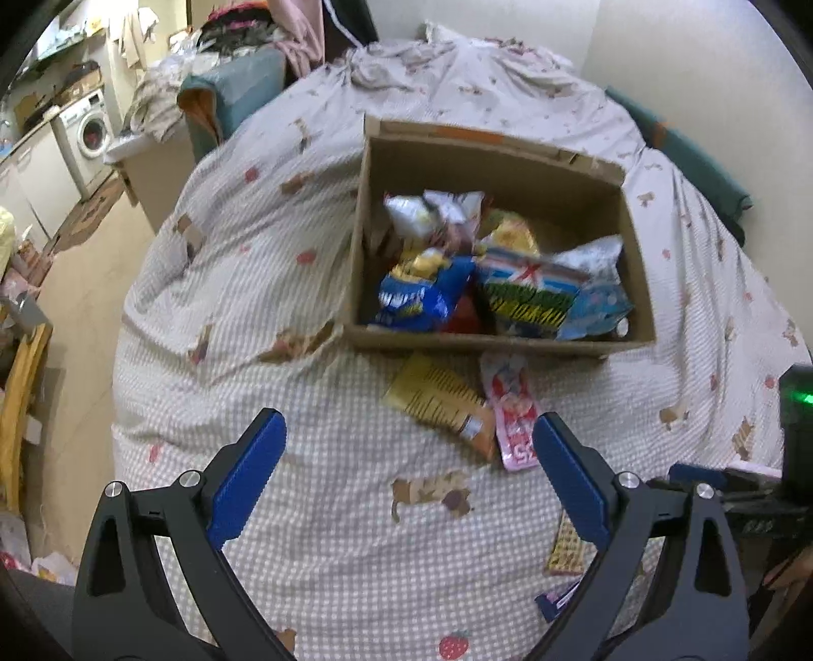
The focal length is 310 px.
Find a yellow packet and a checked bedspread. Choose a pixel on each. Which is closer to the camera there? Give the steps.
Yellow packet: pixel (442, 401), depth ≈ 25.2 cm
Checked bedspread: pixel (330, 508), depth ≈ 20.3 cm
Compare the depths: 20.3 < 25.2
Closer: checked bedspread
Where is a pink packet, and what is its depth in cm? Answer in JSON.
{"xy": [513, 412], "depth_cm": 25.6}
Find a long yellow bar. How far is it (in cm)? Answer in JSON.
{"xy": [564, 549], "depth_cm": 19.1}
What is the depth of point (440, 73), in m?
0.787
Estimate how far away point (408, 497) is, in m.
0.217
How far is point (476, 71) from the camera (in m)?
0.824
